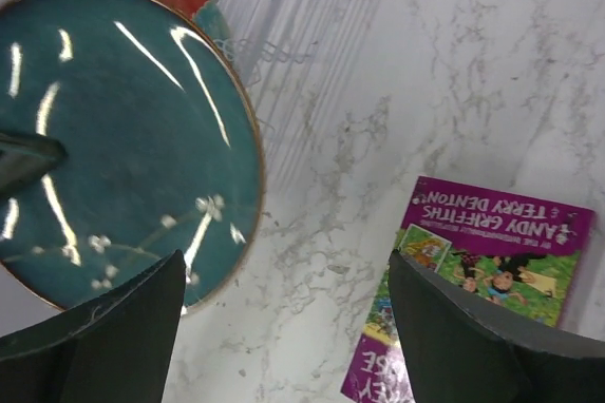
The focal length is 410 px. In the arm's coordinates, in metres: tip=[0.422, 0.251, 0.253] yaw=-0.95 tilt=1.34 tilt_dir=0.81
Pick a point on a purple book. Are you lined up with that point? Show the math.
Purple book: at (508, 247)
Spot straight below the gripper: (479, 323)
Offset right in the image ≈ 0.036 m
Offset up in the image ≈ 0.048 m
Image right, in the arm's axes = (cos(yaw), sin(yaw)) = (cos(-0.95), sin(-0.95)) = (0.582, -0.813)
Image up, in the arm's axes = (-sin(yaw), cos(yaw)) = (0.813, 0.582)
Move = offset right × image right + offset up × image up = 0.036 × (0.582, -0.813) + 0.048 × (0.813, 0.582) = (0.060, -0.001) m
Target = tip + move = (0.422, 0.251) + (0.060, -0.001) = (0.482, 0.250) m
Length of the move = √(0.060² + (-0.001)²) = 0.060 m
Lined up (within 0.02 m)? 0.060 ≥ 0.02, so no
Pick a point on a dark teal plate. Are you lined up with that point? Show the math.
Dark teal plate: at (86, 64)
Spot straight below the gripper: (479, 323)
Offset right in the image ≈ -0.120 m
Offset up in the image ≈ 0.133 m
Image right, in the arm's axes = (cos(yaw), sin(yaw)) = (cos(-0.95), sin(-0.95)) = (0.582, -0.813)
Image up, in the arm's axes = (-sin(yaw), cos(yaw)) = (0.813, 0.582)
Move = offset right × image right + offset up × image up = -0.120 × (0.582, -0.813) + 0.133 × (0.813, 0.582) = (0.038, 0.175) m
Target = tip + move = (0.422, 0.251) + (0.038, 0.175) = (0.460, 0.426) m
Length of the move = √(0.038² + 0.175²) = 0.179 m
Lined up (within 0.02 m)? 0.179 ≥ 0.02, so no
